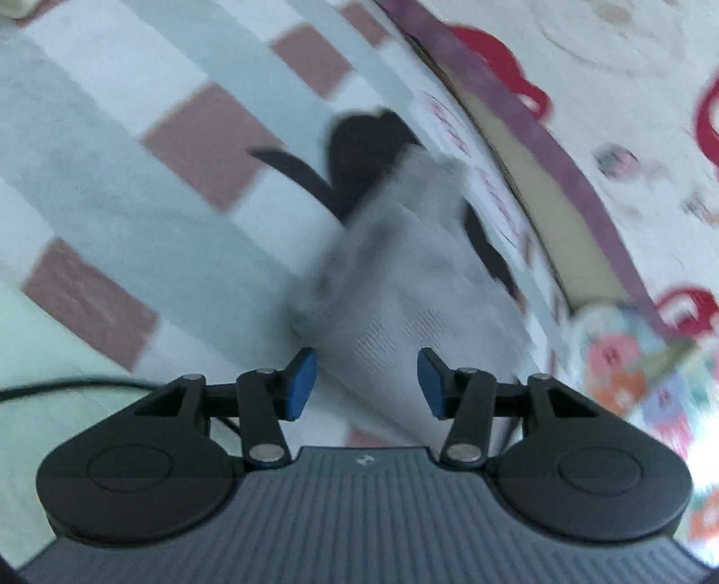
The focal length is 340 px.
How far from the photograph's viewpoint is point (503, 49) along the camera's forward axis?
13.48 inches

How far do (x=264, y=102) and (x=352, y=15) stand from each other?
0.209 m

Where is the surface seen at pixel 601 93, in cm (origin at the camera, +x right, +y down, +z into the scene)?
(33.1, -26.3, 32.9)

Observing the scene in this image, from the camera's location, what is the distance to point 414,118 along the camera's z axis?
0.331 metres

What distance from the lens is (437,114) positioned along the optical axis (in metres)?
0.373

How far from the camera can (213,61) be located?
17.1 cm

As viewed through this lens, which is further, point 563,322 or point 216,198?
point 563,322

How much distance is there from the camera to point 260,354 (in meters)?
0.169

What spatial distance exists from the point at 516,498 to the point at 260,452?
51 mm

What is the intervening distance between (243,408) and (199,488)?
3.1cm

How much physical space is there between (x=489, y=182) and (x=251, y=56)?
0.362m

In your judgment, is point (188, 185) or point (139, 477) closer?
point (139, 477)

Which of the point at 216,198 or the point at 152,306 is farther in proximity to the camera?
the point at 216,198

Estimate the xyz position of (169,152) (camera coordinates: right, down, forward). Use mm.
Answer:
(-104, -68, 148)

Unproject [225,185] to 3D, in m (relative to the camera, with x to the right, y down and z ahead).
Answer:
(-0.078, -0.053, 0.171)

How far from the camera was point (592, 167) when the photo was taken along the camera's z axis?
0.426 metres

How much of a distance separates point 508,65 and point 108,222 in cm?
47.5

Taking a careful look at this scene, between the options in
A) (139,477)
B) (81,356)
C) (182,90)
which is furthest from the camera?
(182,90)

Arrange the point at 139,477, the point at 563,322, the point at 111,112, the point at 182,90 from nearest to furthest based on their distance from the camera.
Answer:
the point at 139,477 → the point at 111,112 → the point at 182,90 → the point at 563,322

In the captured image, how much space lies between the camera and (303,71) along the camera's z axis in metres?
0.227

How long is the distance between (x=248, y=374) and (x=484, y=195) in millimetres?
407

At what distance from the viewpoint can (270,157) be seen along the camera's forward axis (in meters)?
0.195

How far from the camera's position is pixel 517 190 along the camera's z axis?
52.1 cm
